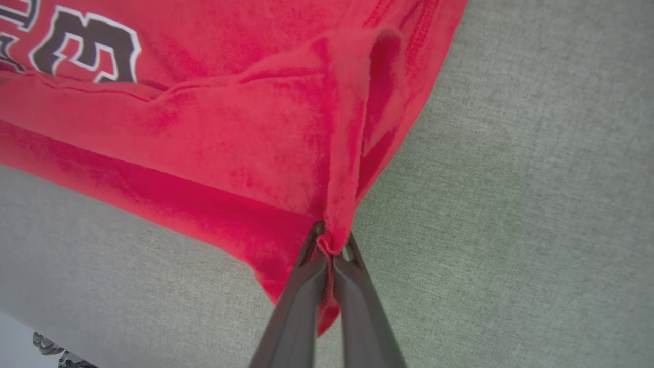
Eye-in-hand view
Operator: What depth does the camera see the garment at <230, 143> at?
Robot: 5.0 inches.
Operator: What depth does the camera see the point at <214, 28> at?
Robot: 4.9 inches.
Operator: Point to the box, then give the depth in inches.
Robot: I don't see the box anywhere in the frame.
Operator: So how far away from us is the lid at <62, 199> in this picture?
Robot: No lid in view, so I can't say.
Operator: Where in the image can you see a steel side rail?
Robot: I can't spot any steel side rail.
